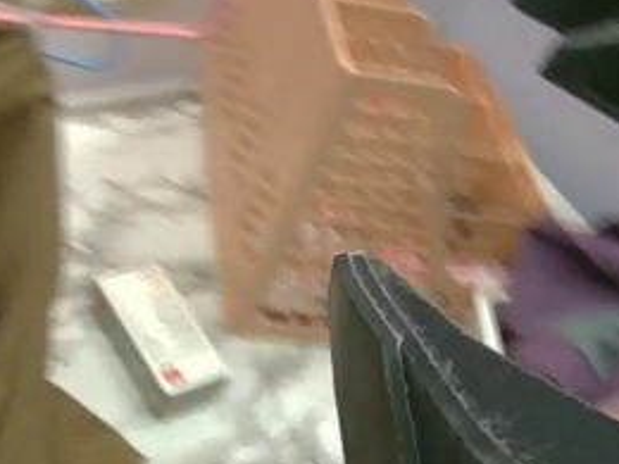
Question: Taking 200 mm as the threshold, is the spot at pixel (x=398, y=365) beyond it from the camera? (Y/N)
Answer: N.

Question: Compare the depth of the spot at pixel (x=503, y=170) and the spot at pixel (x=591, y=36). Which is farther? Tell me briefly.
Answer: Probably the spot at pixel (x=503, y=170).

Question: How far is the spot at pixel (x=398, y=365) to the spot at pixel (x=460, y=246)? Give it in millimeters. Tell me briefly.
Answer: About 787 mm apart.

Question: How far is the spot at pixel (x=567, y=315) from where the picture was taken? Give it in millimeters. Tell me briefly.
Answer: Its depth is about 811 mm.

